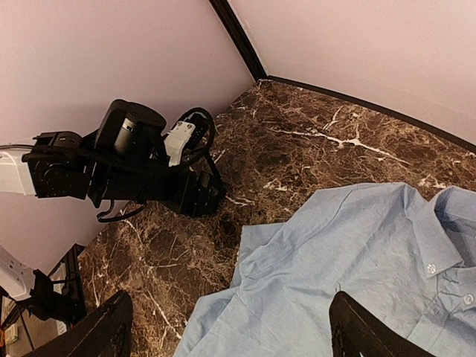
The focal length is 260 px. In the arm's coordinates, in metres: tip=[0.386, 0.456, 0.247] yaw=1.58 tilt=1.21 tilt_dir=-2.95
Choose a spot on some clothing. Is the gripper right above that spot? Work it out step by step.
Clothing: pixel (377, 243)
Going straight down, the gripper lands at: (317, 338)
Offset right in the image ≈ 0.092 m
Offset up in the image ≈ 0.096 m
Image right, in the arm's axes = (cos(yaw), sin(yaw)) = (cos(1.58), sin(1.58)) = (-0.009, 1.000)
Image up, in the arm's axes = (-sin(yaw), cos(yaw)) = (-1.000, -0.009)
Move = offset right · image right + offset up · image up = 0.092 · (-0.009, 1.000) + 0.096 · (-1.000, -0.009) = (-0.097, 0.091) m
New position = tip + move = (0.386, 0.456) + (-0.097, 0.091) = (0.289, 0.547) m
Distance to move = √((-0.097)² + 0.091²) = 0.133 m
Lined up (within 0.02 m)? 0.133 ≥ 0.02, so no
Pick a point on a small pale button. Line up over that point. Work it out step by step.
Small pale button: pixel (430, 268)
Going straight down, the gripper lands at: (317, 338)
Offset right in the image ≈ 0.147 m
Offset up in the image ≈ 0.045 m
Image right, in the arm's axes = (cos(yaw), sin(yaw)) = (cos(1.58), sin(1.58)) = (-0.009, 1.000)
Image up, in the arm's axes = (-sin(yaw), cos(yaw)) = (-1.000, -0.009)
Move = offset right · image right + offset up · image up = 0.147 · (-0.009, 1.000) + 0.045 · (-1.000, -0.009) = (-0.046, 0.147) m
New position = tip + move = (0.386, 0.456) + (-0.046, 0.147) = (0.340, 0.603) m
Distance to move = √((-0.046)² + 0.147²) = 0.154 m
Lined up before moving (within 0.02 m)? 0.154 ≥ 0.02, so no
